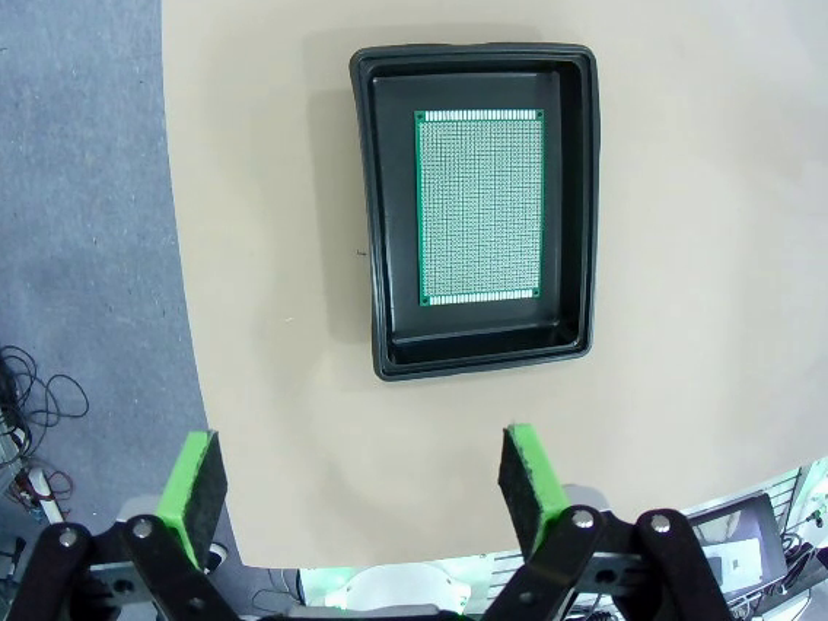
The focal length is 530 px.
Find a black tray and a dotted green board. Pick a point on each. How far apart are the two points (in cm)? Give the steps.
Black tray: pixel (417, 340), depth ≈ 33.3 cm
Dotted green board: pixel (480, 158), depth ≈ 30.3 cm
Offset across the image ≈ 11.7 cm
Depth offset = 33.3 - 30.3 = 3.0 cm
Straight-line distance = √(offset across the image² + depth offset²) = √(11.7² + 3.0²) = 12.1 cm
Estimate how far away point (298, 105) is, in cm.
29.1
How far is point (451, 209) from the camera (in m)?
0.311
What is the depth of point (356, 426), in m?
0.358
